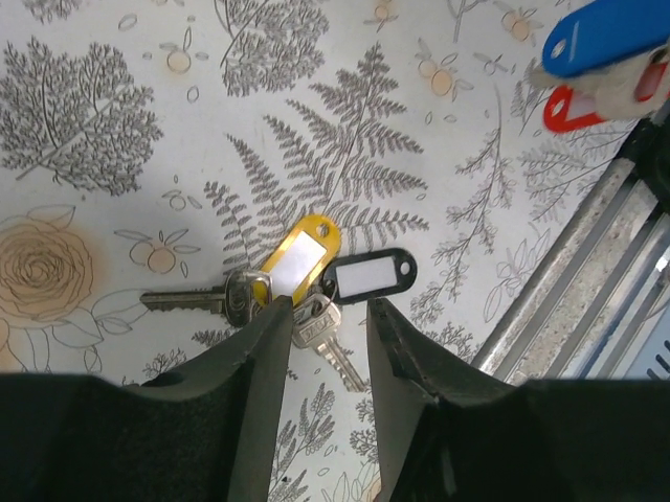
Input: Am I, at my fingertips, closer than 3 inches to the yellow tag? Answer yes or no.
Output: yes
Input: Lateral shift needed to align the end effector with the key @ 317,316? I need it in inches. Positive means right.
Output: -0.2
Input: Checking: how far is the key @ 317,316 from my camera right now? I need it in inches.
Output: 7.3
